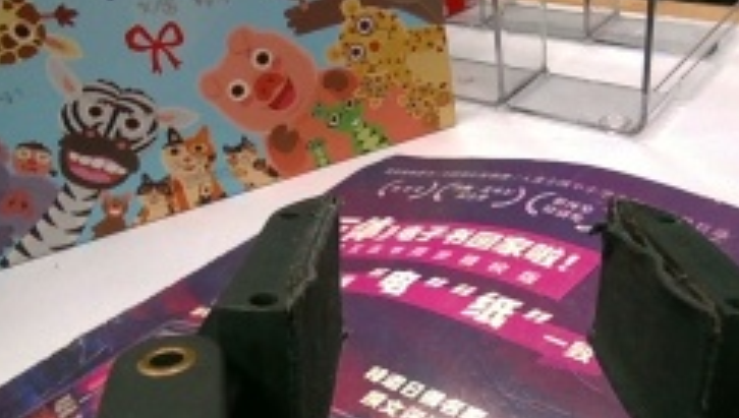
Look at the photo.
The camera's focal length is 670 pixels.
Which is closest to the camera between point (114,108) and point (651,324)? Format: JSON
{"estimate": "point (651,324)"}
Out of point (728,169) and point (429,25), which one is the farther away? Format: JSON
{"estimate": "point (429,25)"}
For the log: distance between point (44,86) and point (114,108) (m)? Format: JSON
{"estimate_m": 0.028}
